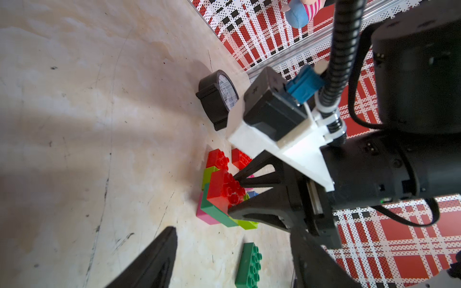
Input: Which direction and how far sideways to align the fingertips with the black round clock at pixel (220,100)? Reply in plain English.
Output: Roughly 2.2 centimeters to the left.
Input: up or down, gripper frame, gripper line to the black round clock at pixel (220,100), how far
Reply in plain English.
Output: A correction of 2.0 centimeters up.
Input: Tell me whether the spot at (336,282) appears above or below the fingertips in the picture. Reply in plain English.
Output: In the picture, the spot at (336,282) is below the fingertips.
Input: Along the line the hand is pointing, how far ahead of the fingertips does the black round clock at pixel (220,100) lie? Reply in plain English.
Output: 22.9 centimeters or so.
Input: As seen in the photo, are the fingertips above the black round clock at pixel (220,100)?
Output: No.
